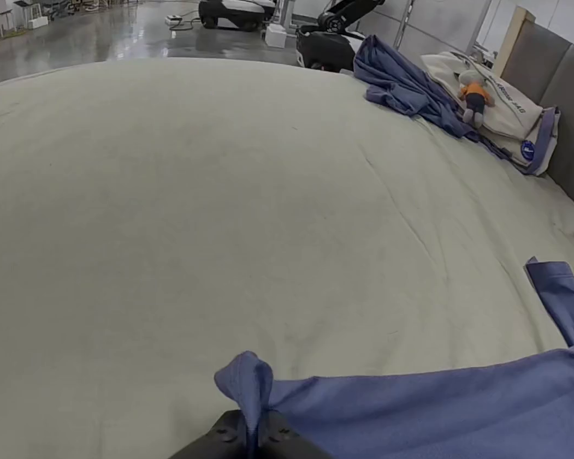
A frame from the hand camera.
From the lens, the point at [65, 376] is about 5 in away.
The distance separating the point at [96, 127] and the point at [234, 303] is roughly 11 in.
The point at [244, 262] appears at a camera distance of 8 in.
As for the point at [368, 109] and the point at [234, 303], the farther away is the point at [368, 109].
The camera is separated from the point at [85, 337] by 6 in.
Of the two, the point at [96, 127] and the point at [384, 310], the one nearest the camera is the point at [384, 310].
